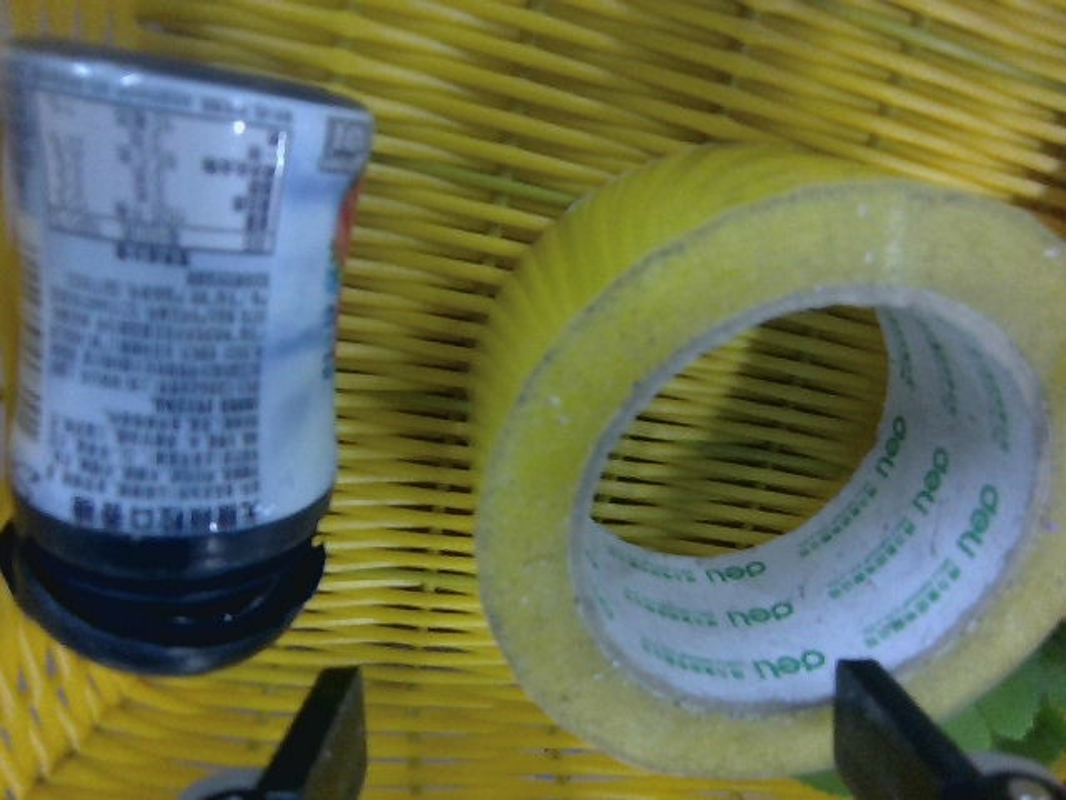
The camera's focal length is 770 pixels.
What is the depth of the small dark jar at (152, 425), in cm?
10.8
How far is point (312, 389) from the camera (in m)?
0.116
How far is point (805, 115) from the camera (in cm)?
14.7
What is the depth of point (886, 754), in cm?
12.3
